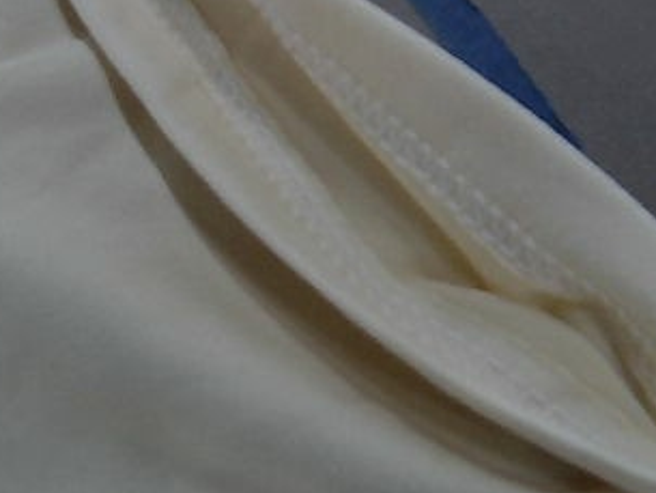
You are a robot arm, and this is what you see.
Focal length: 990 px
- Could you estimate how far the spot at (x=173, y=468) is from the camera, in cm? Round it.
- 16 centimeters.
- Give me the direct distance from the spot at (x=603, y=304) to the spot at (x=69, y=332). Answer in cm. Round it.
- 8 centimeters.
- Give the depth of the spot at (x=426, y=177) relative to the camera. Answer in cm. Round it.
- 16 centimeters.
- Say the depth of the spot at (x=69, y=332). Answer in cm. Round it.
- 16 centimeters.
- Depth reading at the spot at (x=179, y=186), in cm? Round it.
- 17 centimeters.
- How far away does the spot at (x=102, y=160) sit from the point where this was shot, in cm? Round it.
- 17 centimeters.
